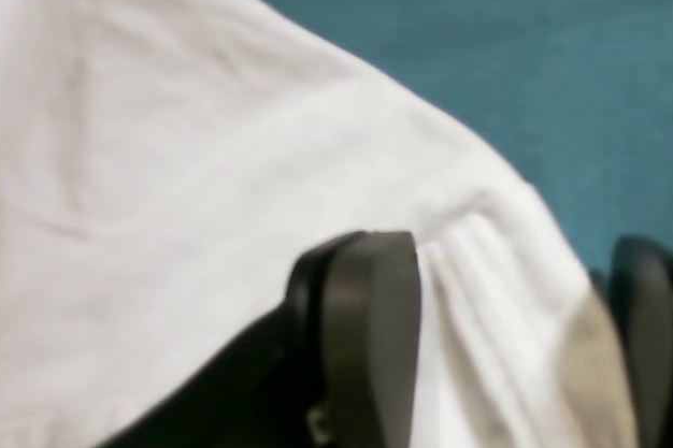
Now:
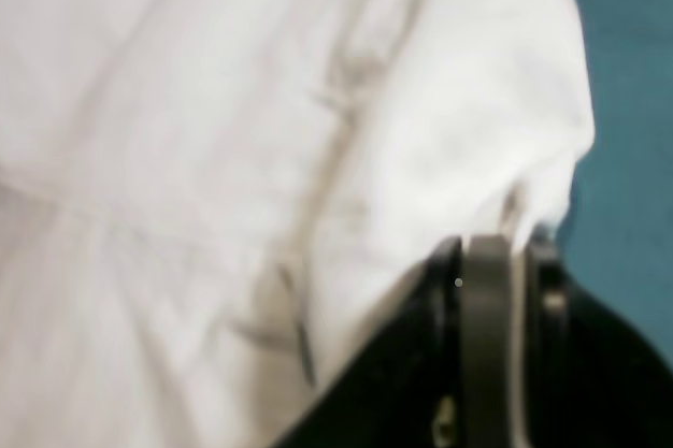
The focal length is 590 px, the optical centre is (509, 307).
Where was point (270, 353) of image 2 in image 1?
out of view
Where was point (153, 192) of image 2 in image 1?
out of view
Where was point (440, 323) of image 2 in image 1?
on the gripper
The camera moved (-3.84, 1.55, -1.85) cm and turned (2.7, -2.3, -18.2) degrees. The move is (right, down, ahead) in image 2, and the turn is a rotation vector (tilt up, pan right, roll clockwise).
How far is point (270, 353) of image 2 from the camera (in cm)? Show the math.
Match in image 1: out of view, so can't triangulate
Depth ~ 13.8 cm
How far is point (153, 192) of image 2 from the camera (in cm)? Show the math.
Match in image 1: out of view, so can't triangulate
Depth ~ 15.5 cm
